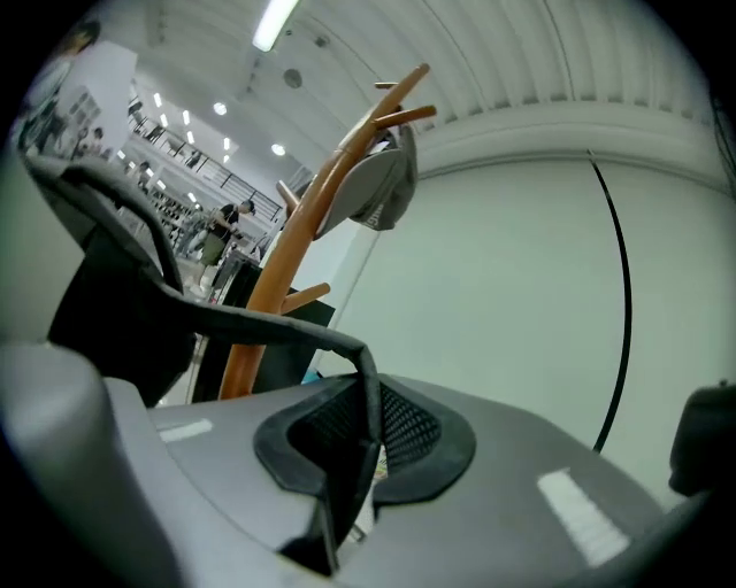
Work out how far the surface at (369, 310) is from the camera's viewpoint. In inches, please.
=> 50.2 in
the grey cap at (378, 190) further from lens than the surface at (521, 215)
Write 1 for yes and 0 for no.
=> 0
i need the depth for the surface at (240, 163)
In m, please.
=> 4.638 m
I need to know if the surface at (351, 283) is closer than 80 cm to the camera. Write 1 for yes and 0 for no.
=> 0
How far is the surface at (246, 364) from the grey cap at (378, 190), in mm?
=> 248 mm
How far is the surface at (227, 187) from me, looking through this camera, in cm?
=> 489.1 cm
